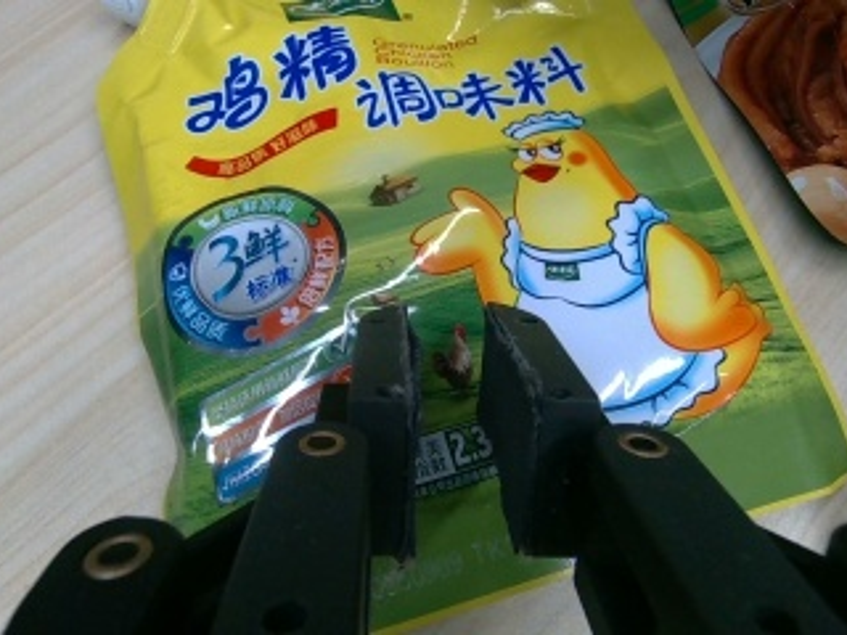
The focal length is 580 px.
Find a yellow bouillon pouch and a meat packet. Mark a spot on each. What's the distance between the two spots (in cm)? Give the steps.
Yellow bouillon pouch: pixel (438, 154), depth ≈ 13.3 cm
Meat packet: pixel (835, 70), depth ≈ 15.1 cm
Gap in the image plane ≈ 11.0 cm
Depth gap = 15.1 − 13.3 = 1.8 cm
Total distance = √(gap in the image plane² + depth gap²) = √(11.0² + 1.8²) = 11.1 cm
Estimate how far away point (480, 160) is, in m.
0.132
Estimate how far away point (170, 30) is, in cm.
16.1
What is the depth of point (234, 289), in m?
0.123
